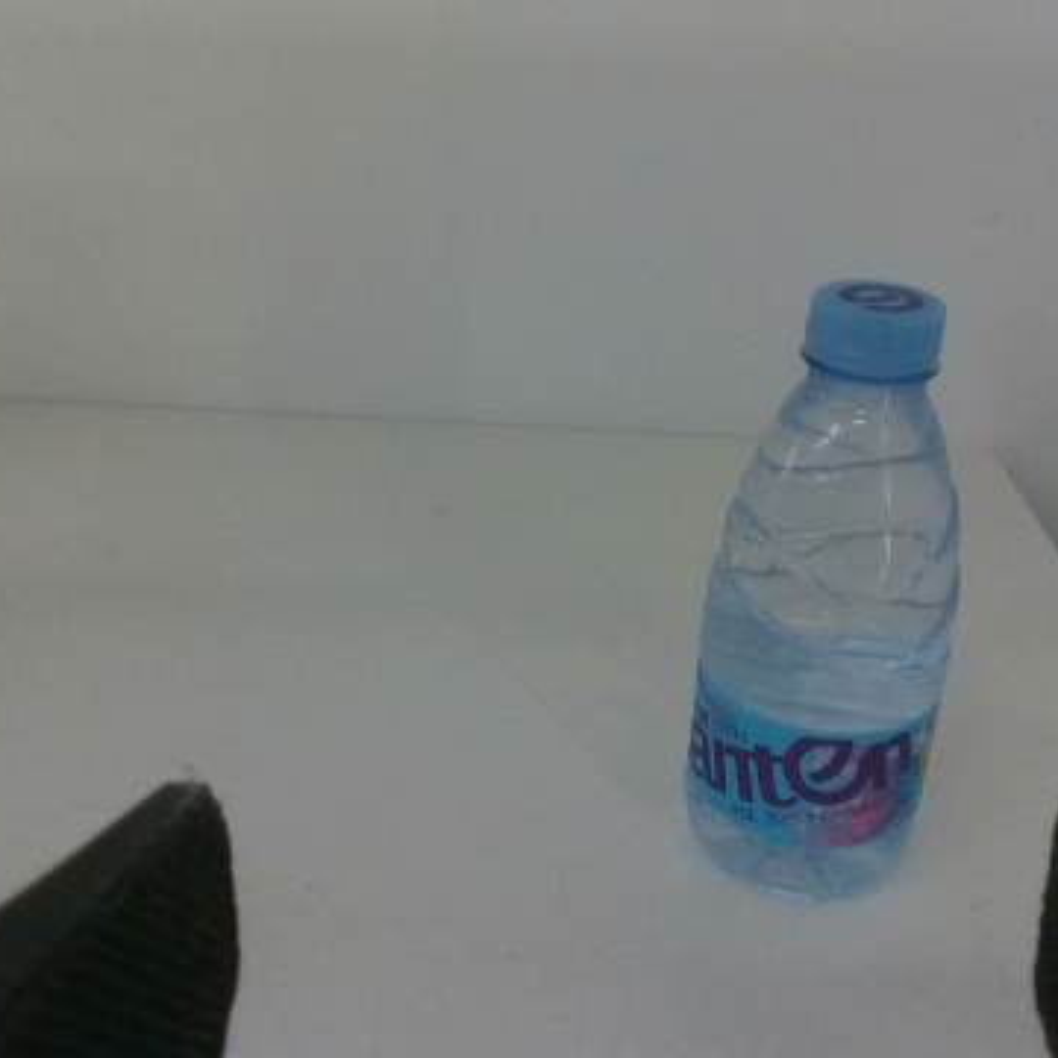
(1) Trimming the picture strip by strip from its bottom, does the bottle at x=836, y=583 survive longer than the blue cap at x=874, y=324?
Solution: no
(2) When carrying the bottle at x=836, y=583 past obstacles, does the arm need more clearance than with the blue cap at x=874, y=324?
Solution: yes
